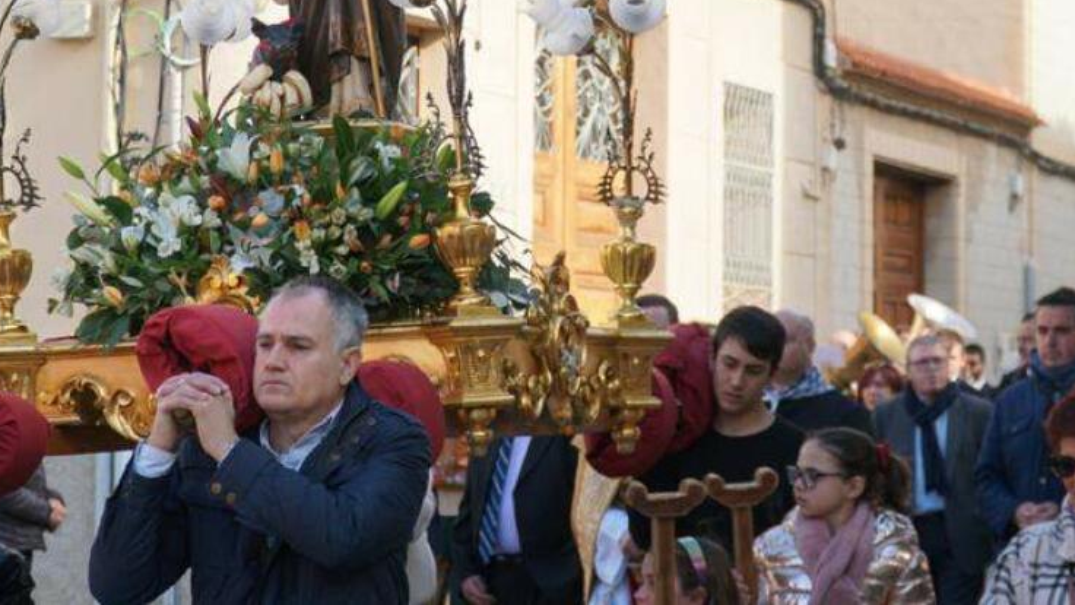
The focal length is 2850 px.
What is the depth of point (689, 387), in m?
8.359
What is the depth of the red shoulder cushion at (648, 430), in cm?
810.9
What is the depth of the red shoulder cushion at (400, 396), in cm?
613.3
